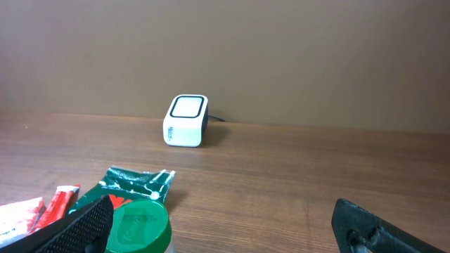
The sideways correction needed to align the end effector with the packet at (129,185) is 15.8 cm left.
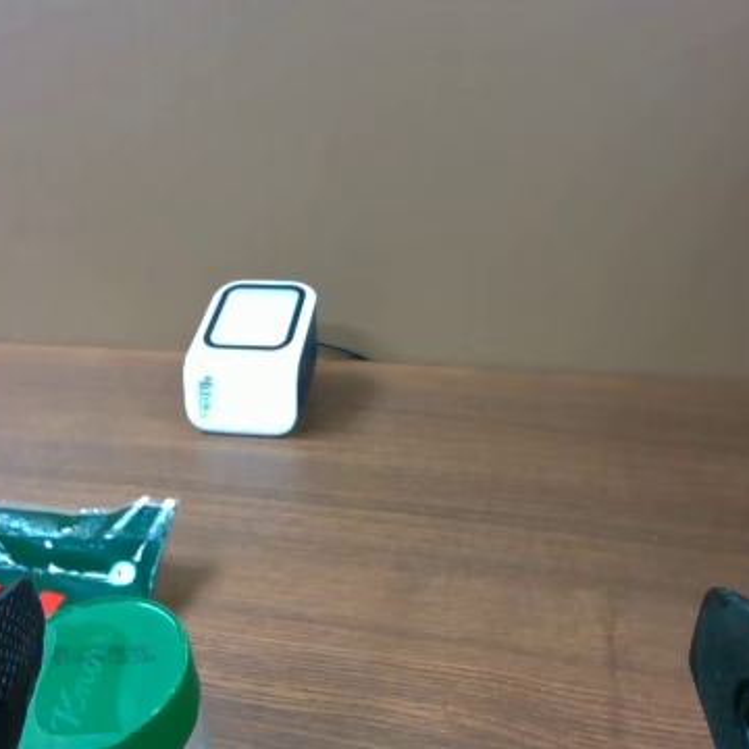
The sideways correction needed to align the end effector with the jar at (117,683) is 6.1 cm left.
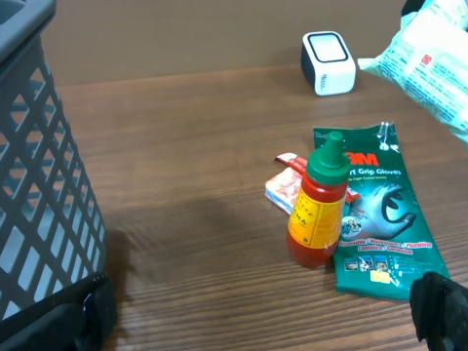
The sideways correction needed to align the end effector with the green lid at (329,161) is 5.5 cm right.
